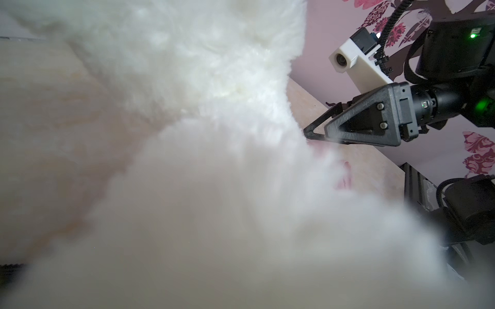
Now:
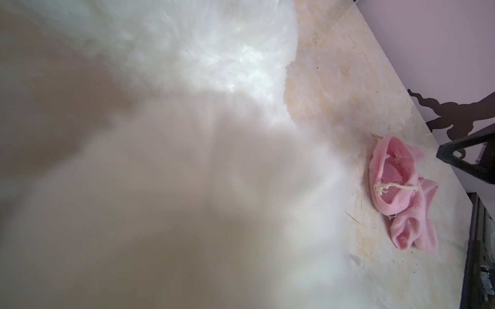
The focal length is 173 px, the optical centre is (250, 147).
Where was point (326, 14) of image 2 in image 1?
hidden
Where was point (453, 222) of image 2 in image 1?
[384, 189]
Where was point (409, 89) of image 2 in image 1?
[327, 102]
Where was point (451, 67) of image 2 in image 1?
[343, 78]
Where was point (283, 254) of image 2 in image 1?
moved
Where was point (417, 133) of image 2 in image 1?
hidden
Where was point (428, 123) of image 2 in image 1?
hidden
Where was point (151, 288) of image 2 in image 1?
[76, 284]
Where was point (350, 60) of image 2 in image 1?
hidden
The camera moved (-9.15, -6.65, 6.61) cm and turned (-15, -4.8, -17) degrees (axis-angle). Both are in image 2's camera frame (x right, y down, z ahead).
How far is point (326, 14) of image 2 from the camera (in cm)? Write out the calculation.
In image 1: hidden, so can't triangulate
Depth by eye: about 42.9 cm
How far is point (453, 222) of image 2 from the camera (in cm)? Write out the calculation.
In image 1: (384, 189)
Lens distortion: small
Without the rotation = (384, 189) rotated by (15, 4.8, 17) degrees = (388, 184)
Shift in x = 388 - 453 = -65 px
Pixels from centre = 388 - 250 = 138 px
Depth = (focal length * move right - pixels from centre * move ahead) / shift = (173 * (-9.15) - 138 * 6.61) / (-65) = (-1582.95 - 912.18) / (-65) = -2495.13 / (-65) = 38.4 cm
